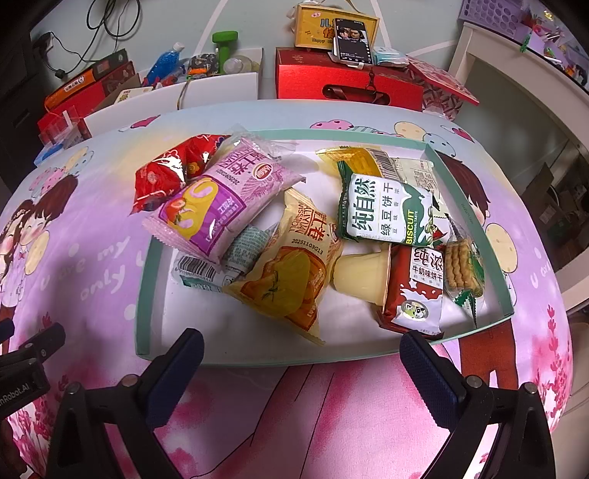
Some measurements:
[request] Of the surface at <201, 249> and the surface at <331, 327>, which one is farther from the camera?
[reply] the surface at <331, 327>
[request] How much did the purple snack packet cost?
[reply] I can't tell its price from the photo.
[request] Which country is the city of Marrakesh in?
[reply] Marrakesh is in Morocco.
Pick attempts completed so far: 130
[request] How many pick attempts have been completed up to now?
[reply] 130 pick attempts have been completed so far.
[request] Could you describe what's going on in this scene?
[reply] A shallow white tray with a green rim holds an assortment of wrapped snacks on a table covered with a pink and purple cartoon-print cloth. Black gripper parts reach in from the bottom and left edges. Behind the tray are a red box, a phone, a white container of odds and ends, and some cables.
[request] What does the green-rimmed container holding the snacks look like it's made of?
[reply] It looks like it's made of plastic.
